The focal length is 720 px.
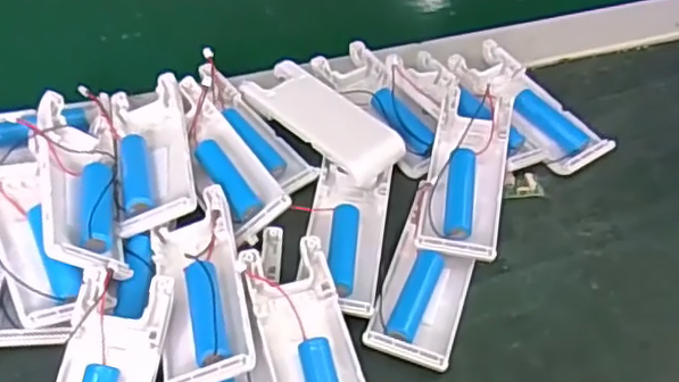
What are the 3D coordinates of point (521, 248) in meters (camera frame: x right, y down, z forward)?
(0.095, 0.030, 0.380)

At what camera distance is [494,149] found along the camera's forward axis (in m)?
0.388

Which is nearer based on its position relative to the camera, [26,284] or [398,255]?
[26,284]

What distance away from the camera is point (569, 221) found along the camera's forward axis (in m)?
0.396

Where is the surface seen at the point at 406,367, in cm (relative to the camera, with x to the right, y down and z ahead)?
(3.0, 8.0, 32.7)

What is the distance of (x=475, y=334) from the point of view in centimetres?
34.3

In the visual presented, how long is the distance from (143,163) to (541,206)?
21.6cm

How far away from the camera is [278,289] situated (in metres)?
0.327

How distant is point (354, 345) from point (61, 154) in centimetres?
16.9

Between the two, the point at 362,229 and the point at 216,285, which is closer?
the point at 216,285

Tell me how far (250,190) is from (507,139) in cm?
14.3

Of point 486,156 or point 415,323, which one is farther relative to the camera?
point 486,156

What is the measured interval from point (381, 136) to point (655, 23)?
246 millimetres

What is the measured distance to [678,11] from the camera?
518 millimetres

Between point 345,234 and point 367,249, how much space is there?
1.5cm

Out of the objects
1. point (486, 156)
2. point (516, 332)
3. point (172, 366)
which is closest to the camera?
point (172, 366)

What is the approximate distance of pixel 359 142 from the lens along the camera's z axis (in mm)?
391

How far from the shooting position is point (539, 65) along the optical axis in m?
0.477

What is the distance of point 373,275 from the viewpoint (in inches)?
13.99

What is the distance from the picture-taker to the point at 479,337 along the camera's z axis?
1.122 feet

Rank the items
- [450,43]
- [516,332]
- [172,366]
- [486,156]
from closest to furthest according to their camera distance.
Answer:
1. [172,366]
2. [516,332]
3. [486,156]
4. [450,43]

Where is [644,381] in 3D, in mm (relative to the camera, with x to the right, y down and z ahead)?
(138, 87, 334)

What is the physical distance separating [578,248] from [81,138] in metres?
0.264
